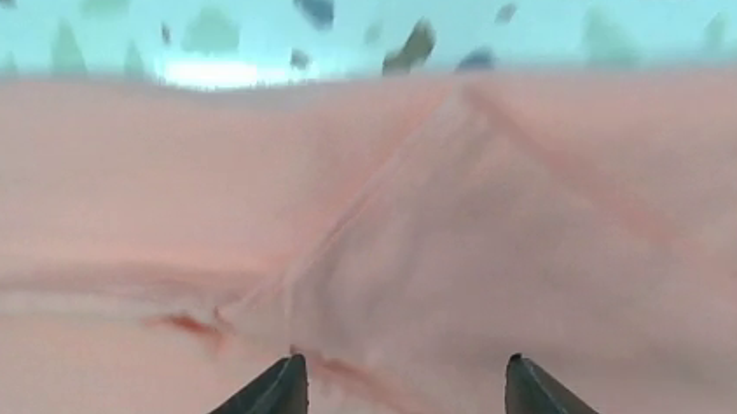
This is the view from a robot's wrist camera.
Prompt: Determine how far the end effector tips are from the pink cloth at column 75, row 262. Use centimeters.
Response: roughly 16.9 centimeters

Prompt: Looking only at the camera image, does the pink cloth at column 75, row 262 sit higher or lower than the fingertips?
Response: higher

